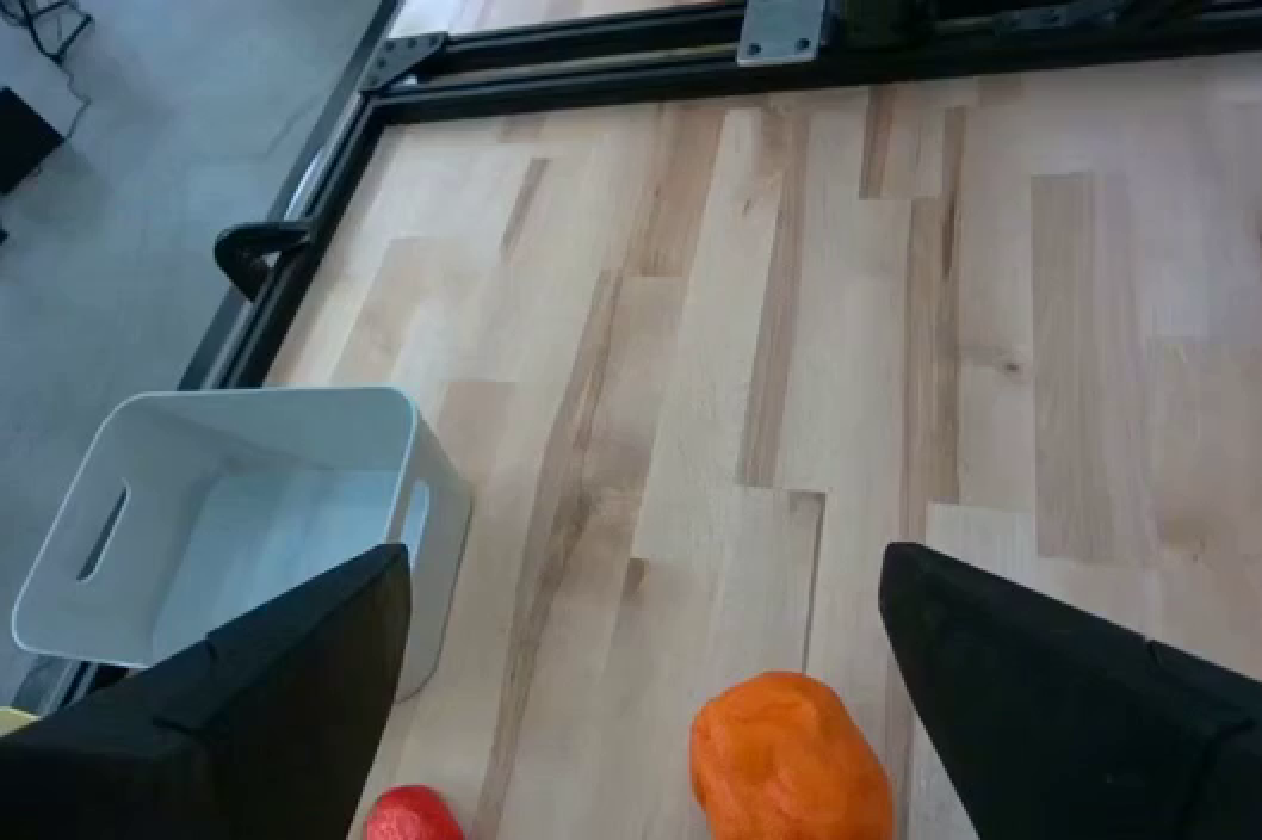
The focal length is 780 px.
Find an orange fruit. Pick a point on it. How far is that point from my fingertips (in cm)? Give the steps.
Where the fingertips would meet: at (651, 572), depth ≈ 11.0 cm
Orange fruit: at (788, 764), depth ≈ 25.6 cm
Ahead = object depth − fingertip depth = 25.6 − 11.0 = 14.6 cm
Right of the fingertips ≈ 5.9 cm
Down from the fingertips ≈ 9.0 cm
Total distance = √(ahead² + right² + down²) = √(14.6² + 5.9² + 9.0²) = 18.1 cm
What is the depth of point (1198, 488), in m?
0.315
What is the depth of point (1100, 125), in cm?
41.3
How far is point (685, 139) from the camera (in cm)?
49.9
